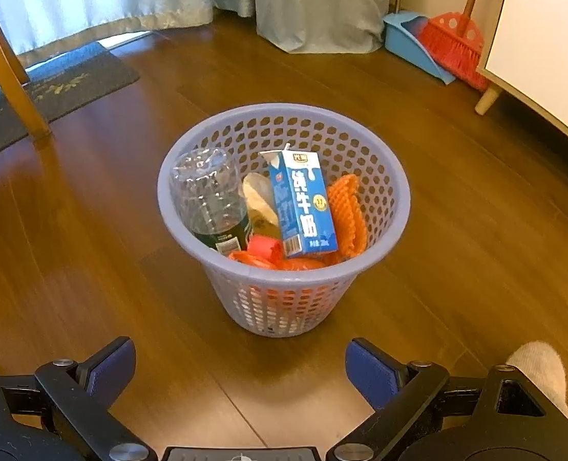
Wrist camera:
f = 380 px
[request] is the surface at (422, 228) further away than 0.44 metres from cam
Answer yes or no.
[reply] yes
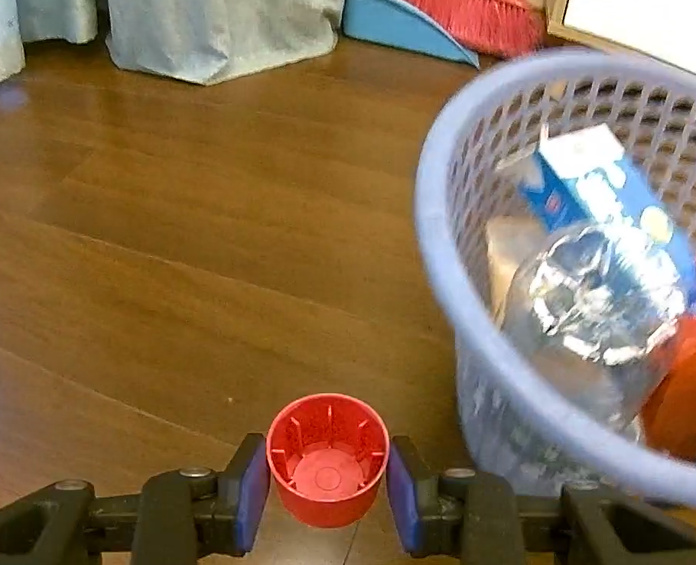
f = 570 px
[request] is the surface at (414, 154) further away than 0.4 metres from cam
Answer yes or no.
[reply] yes
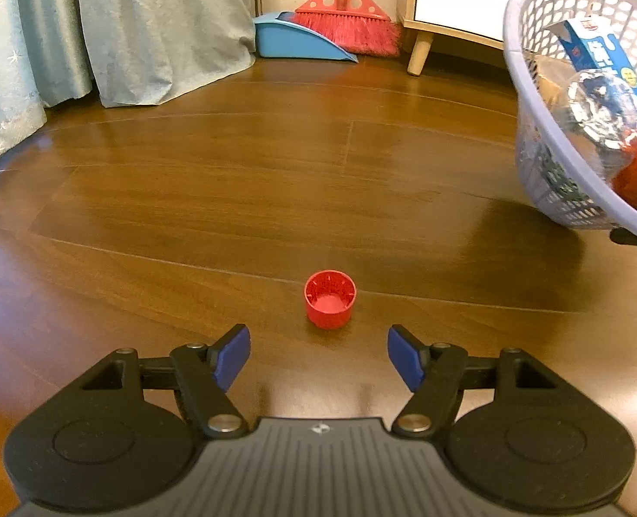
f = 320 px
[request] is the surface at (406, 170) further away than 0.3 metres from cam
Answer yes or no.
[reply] yes
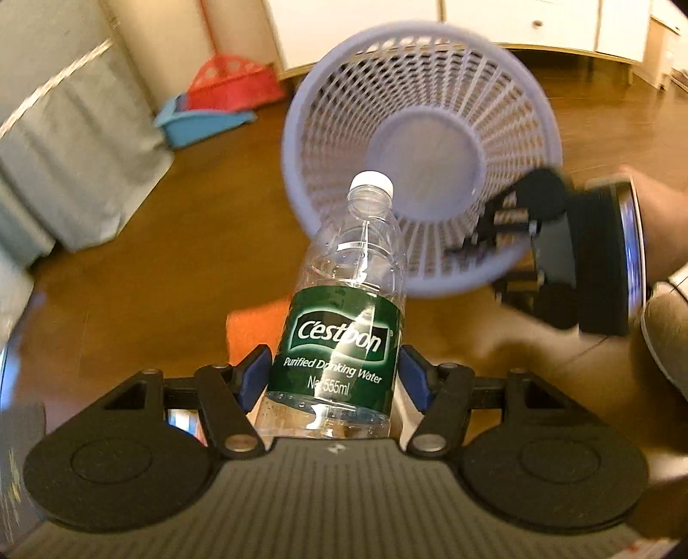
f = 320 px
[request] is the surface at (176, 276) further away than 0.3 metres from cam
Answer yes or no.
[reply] yes
